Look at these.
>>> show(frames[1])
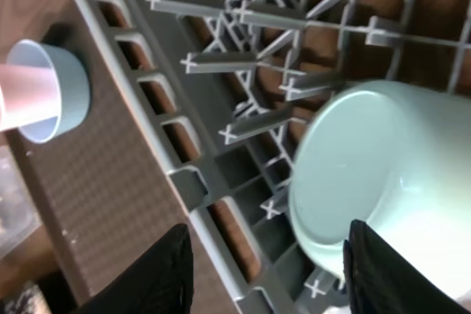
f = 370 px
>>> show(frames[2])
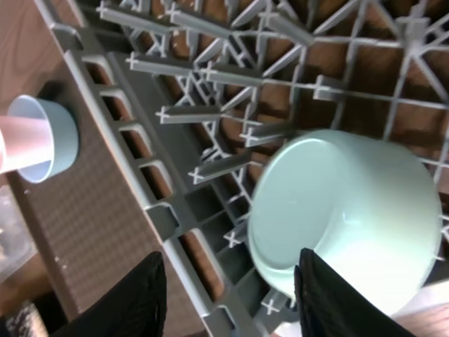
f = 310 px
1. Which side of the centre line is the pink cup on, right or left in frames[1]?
Left.
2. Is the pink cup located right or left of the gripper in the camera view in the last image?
Left.
